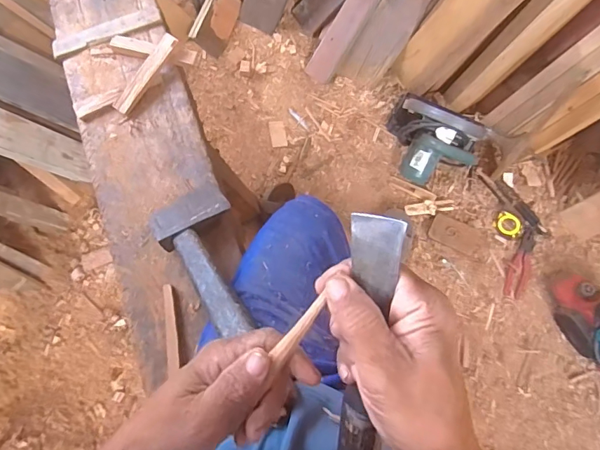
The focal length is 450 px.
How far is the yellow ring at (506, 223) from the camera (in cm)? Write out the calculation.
Endpoints: (494, 225), (522, 225)
Physical span ≈ 7.9 cm
Span in pixels = 522 - 494 = 28 px
Distance = focal length · physical span / span in pixels = 450 · 7.9 / 28 = 127.0 cm
